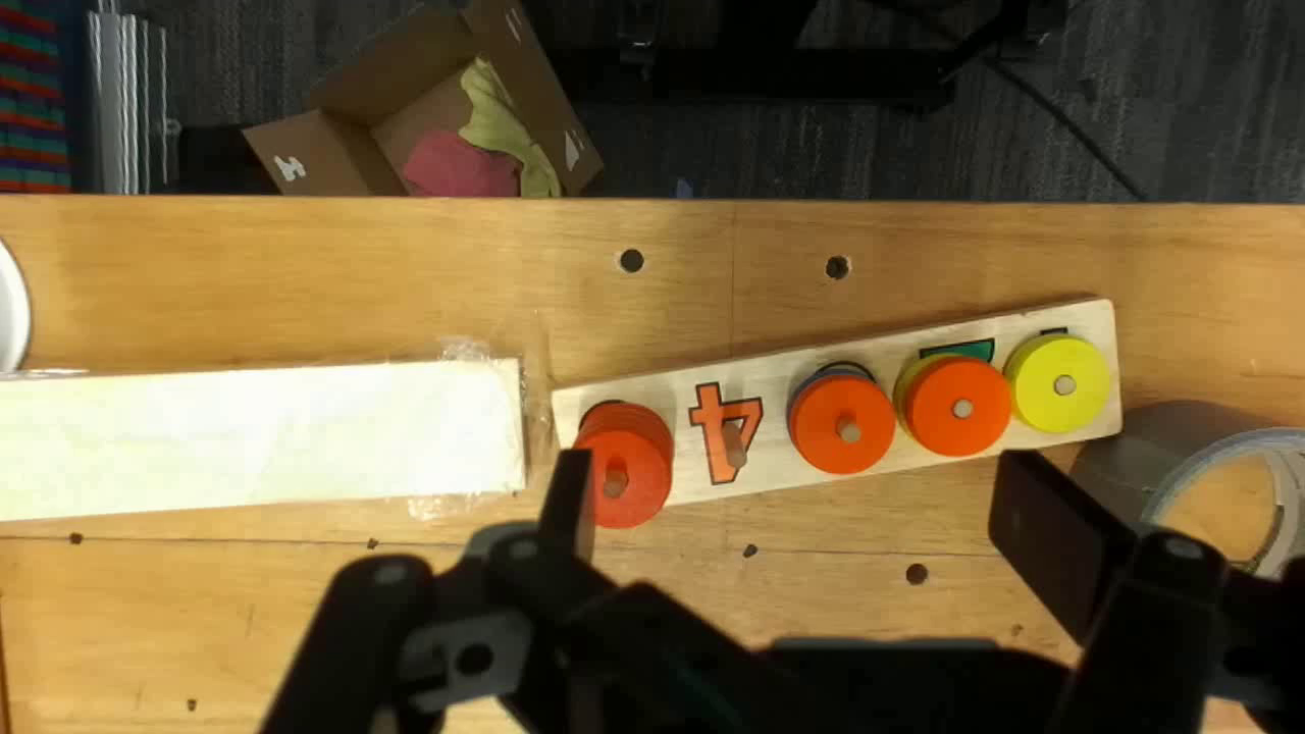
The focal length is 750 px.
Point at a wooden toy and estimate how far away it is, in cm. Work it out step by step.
Location: (847, 417)
Endpoints: (829, 343), (852, 475)
Span in the image = sqrt((852 - 829)^2 + (475 - 343)^2) = 134 px
Actual span: about 5.0 cm
Depth = focal length * actual span / span in the image = 750 * 5.0 / 134 = 28.0 cm
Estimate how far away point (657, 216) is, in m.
0.29
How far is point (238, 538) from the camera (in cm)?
31.9
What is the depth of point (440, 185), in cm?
118.2
